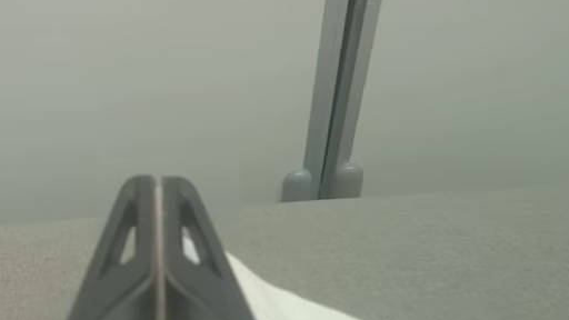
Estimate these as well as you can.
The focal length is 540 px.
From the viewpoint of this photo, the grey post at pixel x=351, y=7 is 27.1 inches away.
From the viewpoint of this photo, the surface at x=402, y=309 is 13.3 inches away.
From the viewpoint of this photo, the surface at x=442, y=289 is 14.2 inches away.
